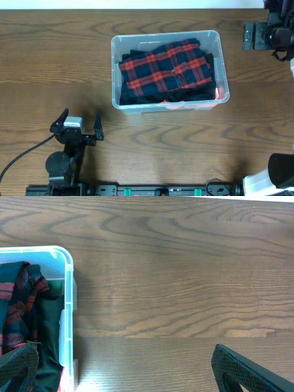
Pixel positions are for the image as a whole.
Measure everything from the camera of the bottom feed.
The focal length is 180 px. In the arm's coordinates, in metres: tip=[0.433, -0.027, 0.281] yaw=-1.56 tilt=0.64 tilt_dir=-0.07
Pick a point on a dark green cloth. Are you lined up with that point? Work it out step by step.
Dark green cloth: at (51, 338)
Going straight down, the gripper lands at: (116, 338)
Error right in the picture ≈ -0.100 m
Error up in the picture ≈ 0.002 m
Picture right, in the arm's axes = (cos(yaw), sin(yaw)) = (cos(-1.56), sin(-1.56)) = (0.011, -1.000)
Picture up, in the arm's axes = (-sin(yaw), cos(yaw)) = (1.000, 0.011)
Move = error right * picture right + error up * picture up = -0.100 * (0.011, -1.000) + 0.002 * (1.000, 0.011) = (0.001, 0.100) m
Target = tip + move = (0.433, -0.027) + (0.001, 0.100) = (0.434, 0.073) m
Length of the move = sqrt(0.001^2 + 0.100^2) = 0.100 m
Lined up (within 0.02 m)? 0.100 >= 0.02, so no
